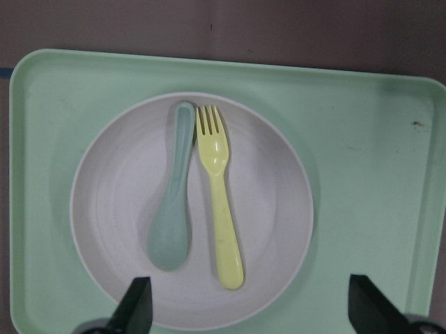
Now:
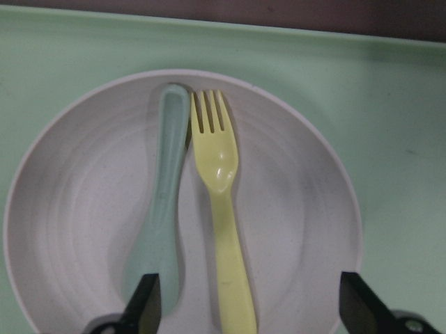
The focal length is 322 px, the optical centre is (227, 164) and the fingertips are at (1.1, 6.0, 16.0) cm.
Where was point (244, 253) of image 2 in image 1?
[234, 221]
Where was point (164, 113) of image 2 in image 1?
[178, 121]
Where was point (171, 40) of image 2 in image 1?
[183, 72]
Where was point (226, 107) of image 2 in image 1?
[220, 117]
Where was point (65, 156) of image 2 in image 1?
[111, 151]
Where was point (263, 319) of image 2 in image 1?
[249, 268]
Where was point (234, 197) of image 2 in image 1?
[226, 180]
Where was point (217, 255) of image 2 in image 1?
[214, 221]
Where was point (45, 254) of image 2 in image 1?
[95, 220]
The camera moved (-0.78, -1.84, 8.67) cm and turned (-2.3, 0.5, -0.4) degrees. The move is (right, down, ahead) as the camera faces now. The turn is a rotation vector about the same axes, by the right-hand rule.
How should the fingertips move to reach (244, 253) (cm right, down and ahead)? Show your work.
Same point in image 1: (234, 221)
Lens distortion: small
Corrected for the turn = (234, 221) rotated by (2.3, -0.5, 0.4) degrees = (231, 208)
Parallax in y = 208 − 253 = -45 px
Pixels from centre = 208 − 164 = 44 px
Depth = (focal length × move down − pixels from centre × move ahead) ÷ parallax = (322 × (-1.84) − 44 × 8.67) ÷ (-45) = (-592.48 − 381.48) ÷ (-45) = -973.96 ÷ (-45) = 21.6 cm
Right of the camera = (x − centre x) × depth ÷ focal length = (244 − 227) × 21.6 ÷ 322 = 1.1 cm
Down from the camera = (y − centre y) × depth ÷ focal length = (253 − 164) × 21.6 ÷ 322 = 6.0 cm
From the fingertips = (right, down, depth) − fingertips = (1.1, 6.0, 21.6) − (1.1, 6.0, 16.0) = (0.0, 0.0, 5.6) cm
Between the fingers? no
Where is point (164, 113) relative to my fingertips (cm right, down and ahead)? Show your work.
Same point in image 1: (178, 121)
Lens distortion: small
Corrected for the turn = (178, 121) rotated by (2.3, -0.5, 0.4) degrees = (175, 107)
Parallax in x = 175 − 164 = 11 px
Pixels from centre = 175 − 227 = -52 px
Depth = (focal length × move right − pixels from centre × move ahead) ÷ parallax = (322 × (-0.78) − (-52) × 8.67) ÷ 11 = (-251.16 − (-450.84)) ÷ 11 = 199.68 ÷ 11 = 18.2 cm
Right of the camera = (x − centre x) × depth ÷ focal length = (164 − 227) × 18.2 ÷ 322 = -3.6 cm
Down from the camera = (y − centre y) × depth ÷ focal length = (113 − 164) × 18.2 ÷ 322 = -2.9 cm
From the fingertips = (right, down, depth) − fingertips = (-3.6, -2.9, 18.2) − (1.1, 6.0, 16.0) = (-4.7, -8.9, 2.2) cm
Between the fingers? no
